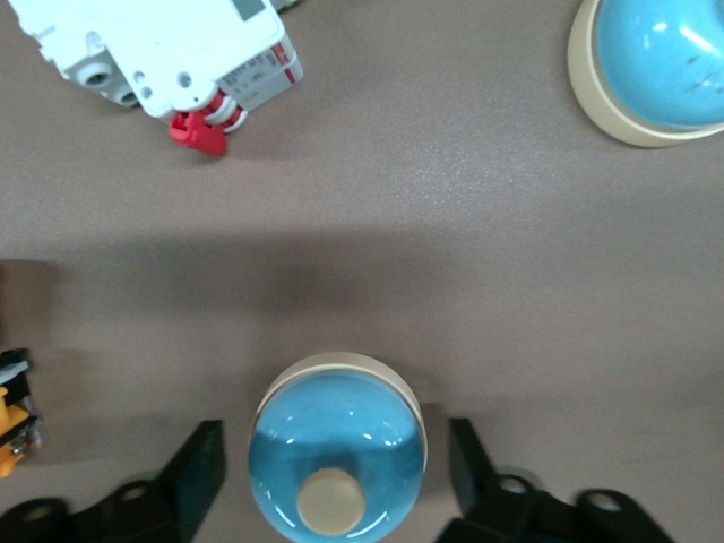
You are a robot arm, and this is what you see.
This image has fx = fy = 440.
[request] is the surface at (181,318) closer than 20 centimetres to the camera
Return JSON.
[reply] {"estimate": true}
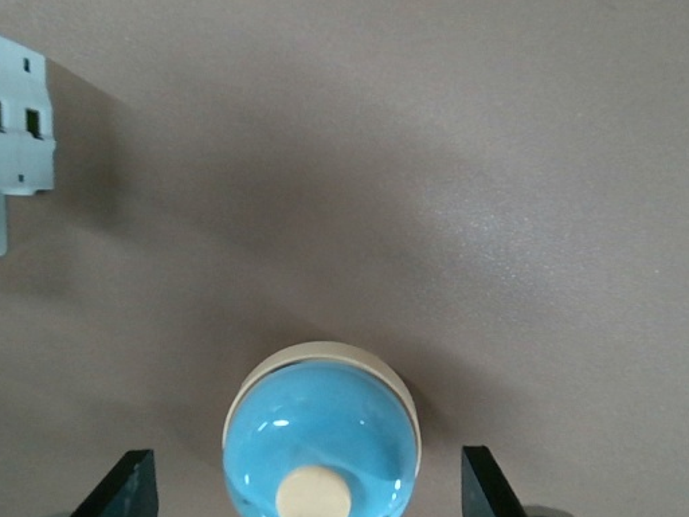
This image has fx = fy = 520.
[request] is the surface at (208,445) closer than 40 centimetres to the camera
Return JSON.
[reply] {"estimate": true}
